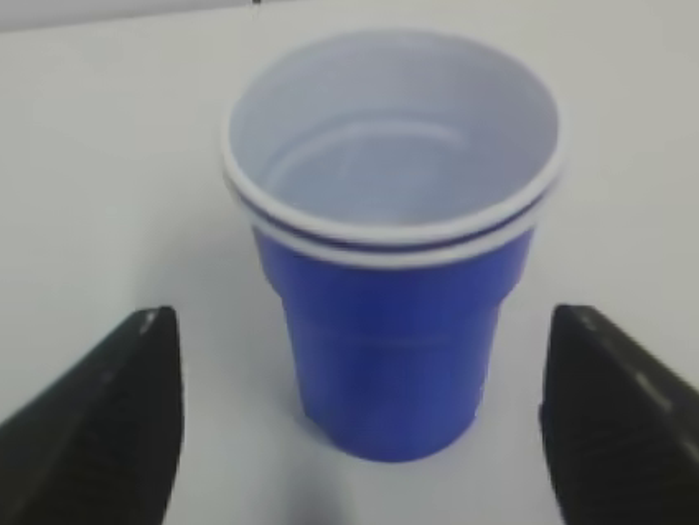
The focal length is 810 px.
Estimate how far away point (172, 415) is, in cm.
11.3
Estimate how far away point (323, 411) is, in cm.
20.8
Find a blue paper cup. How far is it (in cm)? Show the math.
Position in the image: (391, 157)
Edges: (303, 403), (433, 33)
Apparent span = √((433 − 303)² + (403 − 33)²) = 392 px
Physical span ≈ 10.2 cm
Depth = focal length × physical span / apparent span = 810 × 10.2 / 392 = 21.1 cm
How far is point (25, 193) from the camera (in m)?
0.302
